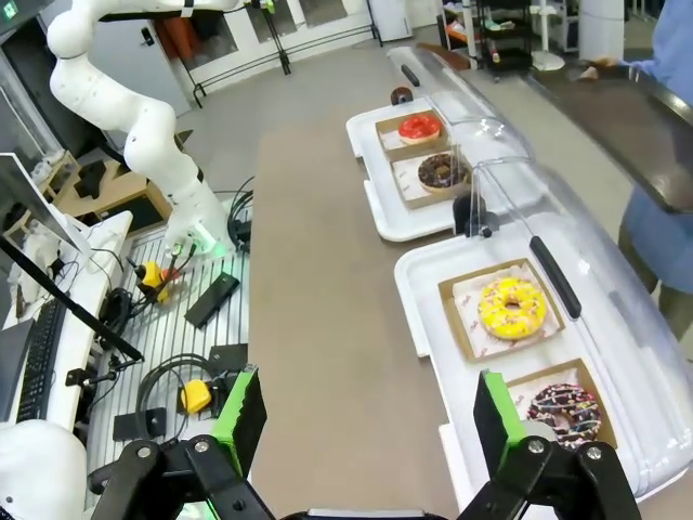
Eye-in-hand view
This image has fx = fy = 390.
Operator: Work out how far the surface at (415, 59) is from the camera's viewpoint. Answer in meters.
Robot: 0.698 meters
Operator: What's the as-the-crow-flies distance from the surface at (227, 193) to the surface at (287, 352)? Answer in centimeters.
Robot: 73.8 centimeters
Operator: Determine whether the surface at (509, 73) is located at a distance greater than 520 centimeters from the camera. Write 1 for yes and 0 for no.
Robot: 0
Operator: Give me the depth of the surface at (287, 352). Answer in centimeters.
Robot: 59.1 centimeters
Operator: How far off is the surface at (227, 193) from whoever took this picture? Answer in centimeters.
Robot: 116.9 centimeters
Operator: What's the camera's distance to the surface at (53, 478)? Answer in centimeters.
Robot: 29.9 centimeters
